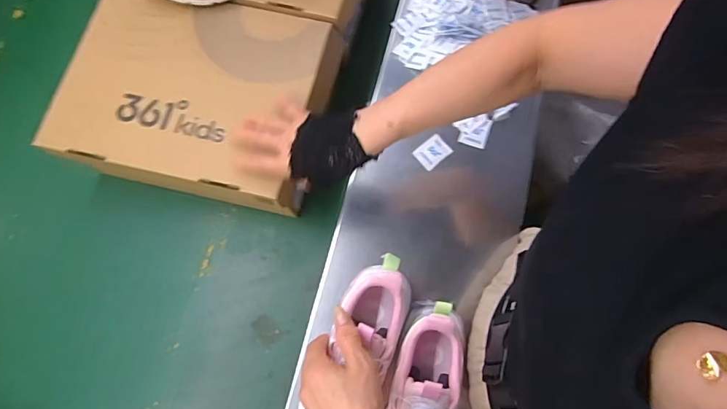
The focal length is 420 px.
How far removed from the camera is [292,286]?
0.56 m

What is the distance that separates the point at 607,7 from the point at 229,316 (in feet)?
1.74

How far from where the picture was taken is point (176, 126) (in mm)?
508

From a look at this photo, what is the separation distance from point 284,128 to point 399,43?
10.07 inches

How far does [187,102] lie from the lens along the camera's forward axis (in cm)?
51.6

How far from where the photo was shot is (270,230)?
584mm

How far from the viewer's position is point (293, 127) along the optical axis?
460 millimetres

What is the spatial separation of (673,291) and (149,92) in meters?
0.55

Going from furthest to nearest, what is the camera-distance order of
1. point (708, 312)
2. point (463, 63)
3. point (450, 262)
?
1. point (450, 262)
2. point (463, 63)
3. point (708, 312)

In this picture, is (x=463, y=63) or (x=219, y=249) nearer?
(x=463, y=63)

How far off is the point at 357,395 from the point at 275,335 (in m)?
0.24

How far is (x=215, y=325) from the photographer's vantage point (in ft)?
1.83

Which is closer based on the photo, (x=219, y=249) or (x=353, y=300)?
(x=353, y=300)

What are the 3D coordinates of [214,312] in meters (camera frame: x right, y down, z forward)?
(-0.195, 0.143, 0.564)

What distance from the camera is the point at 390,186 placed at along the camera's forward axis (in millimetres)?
696

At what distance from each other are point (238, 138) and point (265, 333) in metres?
0.26

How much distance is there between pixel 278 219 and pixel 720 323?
1.638ft

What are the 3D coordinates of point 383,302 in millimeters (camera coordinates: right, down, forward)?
(25, 116, 490)

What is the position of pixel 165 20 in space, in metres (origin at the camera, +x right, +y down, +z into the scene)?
(-0.246, -0.230, 0.540)

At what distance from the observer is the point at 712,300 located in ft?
0.53

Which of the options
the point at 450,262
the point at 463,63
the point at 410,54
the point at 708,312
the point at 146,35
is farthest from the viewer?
the point at 450,262

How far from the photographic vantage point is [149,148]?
502mm
